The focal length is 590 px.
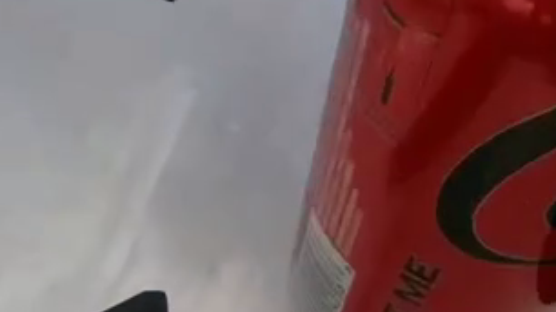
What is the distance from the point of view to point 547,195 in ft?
0.265

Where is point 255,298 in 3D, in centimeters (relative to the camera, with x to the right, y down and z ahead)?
(-0.6, 4.1, 16.5)

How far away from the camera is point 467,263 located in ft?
0.307

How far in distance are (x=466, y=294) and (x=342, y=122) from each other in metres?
0.037

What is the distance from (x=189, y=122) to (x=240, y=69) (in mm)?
38

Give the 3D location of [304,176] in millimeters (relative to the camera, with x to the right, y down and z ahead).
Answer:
(9, 7, 202)

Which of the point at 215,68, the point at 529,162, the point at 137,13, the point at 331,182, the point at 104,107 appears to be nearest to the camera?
the point at 529,162

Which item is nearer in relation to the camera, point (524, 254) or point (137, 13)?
point (524, 254)

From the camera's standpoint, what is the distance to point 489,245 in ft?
0.295

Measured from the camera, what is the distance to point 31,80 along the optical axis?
22.2 centimetres

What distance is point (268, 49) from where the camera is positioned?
0.827 ft

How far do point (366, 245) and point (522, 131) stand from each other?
1.49 inches

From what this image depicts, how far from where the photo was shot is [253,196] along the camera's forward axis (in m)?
0.193

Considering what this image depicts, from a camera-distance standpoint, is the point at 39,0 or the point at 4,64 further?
the point at 39,0

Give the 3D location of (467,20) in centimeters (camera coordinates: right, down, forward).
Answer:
(2.3, -1.6, 7.3)

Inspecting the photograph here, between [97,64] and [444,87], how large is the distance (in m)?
0.182

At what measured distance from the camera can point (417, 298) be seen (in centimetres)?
10.4

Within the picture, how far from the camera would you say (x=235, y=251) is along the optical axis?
17.7 cm

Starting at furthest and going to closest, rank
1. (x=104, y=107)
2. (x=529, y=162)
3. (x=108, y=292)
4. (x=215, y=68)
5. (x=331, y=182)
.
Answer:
(x=215, y=68) > (x=104, y=107) > (x=108, y=292) > (x=331, y=182) > (x=529, y=162)

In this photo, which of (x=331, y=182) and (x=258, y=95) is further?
(x=258, y=95)

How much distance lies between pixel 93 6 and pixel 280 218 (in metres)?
0.137

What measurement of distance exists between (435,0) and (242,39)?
187 mm

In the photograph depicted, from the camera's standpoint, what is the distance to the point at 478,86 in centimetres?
7.6
